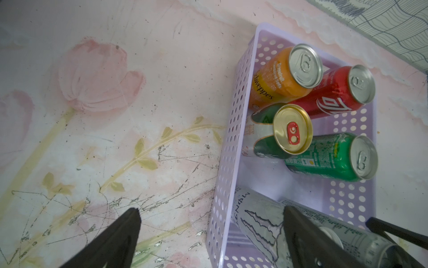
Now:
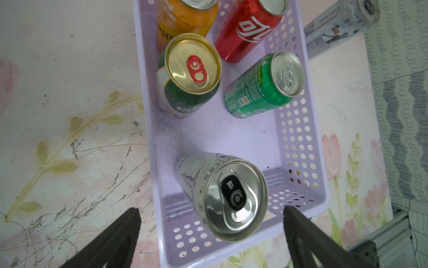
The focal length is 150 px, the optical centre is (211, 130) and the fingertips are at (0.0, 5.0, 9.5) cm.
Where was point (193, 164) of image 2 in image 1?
[268, 209]
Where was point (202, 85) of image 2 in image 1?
[293, 147]
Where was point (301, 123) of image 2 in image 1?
[355, 200]
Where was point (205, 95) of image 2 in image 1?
[294, 155]
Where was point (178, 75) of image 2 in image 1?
[278, 132]
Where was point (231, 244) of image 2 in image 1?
out of view
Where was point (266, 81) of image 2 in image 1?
[339, 156]
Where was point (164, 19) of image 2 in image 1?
[268, 82]
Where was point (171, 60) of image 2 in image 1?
[277, 119]
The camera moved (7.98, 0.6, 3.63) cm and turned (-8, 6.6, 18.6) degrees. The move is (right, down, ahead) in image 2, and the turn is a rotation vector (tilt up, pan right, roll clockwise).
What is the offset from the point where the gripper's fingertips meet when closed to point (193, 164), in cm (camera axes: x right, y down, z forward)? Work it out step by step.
Match in image 1: (268, 209)
Lens distortion: small
Corrected for the turn = (268, 209) rotated by (8, -6.6, -18.6) degrees = (264, 164)
Shift in x = 264 - 193 = 71 px
Pixels from centre = 264 - 211 = 53 px
Depth = (focal length × move right - pixels from centre × move ahead) / shift = (150 × 7.98 - 53 × 3.63) / 71 = (1197 - 192.39) / 71 = 1004.61 / 71 = 14.1 cm
Right of the camera ≈ -1.7 cm
Down from the camera ≈ 3.0 cm
From the fingertips = (right, down, depth) - fingertips = (-1.7, 3.0, 14.1) - (0.0, 5.0, 9.5) = (-1.7, -2.0, 4.6) cm
Between the fingers? no
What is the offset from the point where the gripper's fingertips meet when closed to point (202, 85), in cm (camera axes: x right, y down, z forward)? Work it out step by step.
Match in image 1: (293, 147)
Lens distortion: small
Corrected for the turn = (293, 147) rotated by (8, -6.6, -18.6) degrees = (270, 103)
Shift in x = 270 - 202 = 68 px
Pixels from centre = 270 - 211 = 59 px
Depth = (focal length × move right - pixels from centre × move ahead) / shift = (150 × 7.98 - 59 × 3.63) / 68 = (1197 - 214.17) / 68 = 982.83 / 68 = 14.5 cm
Right of the camera ≈ -0.9 cm
Down from the camera ≈ -4.0 cm
From the fingertips = (right, down, depth) - fingertips = (-0.9, -4.0, 14.5) - (0.0, 5.0, 9.5) = (-0.9, -9.0, 5.0) cm
Between the fingers? no
